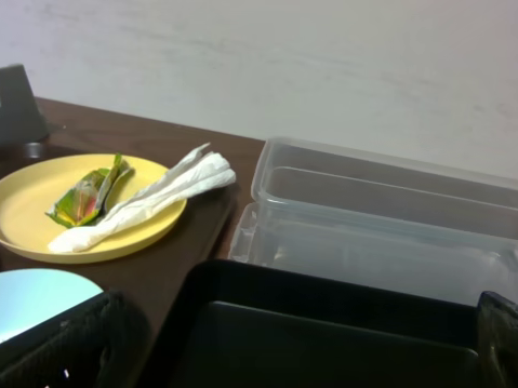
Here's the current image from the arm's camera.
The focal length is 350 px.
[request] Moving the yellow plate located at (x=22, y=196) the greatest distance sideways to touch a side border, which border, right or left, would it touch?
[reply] Right
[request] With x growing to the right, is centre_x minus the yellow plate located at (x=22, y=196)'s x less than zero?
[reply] No
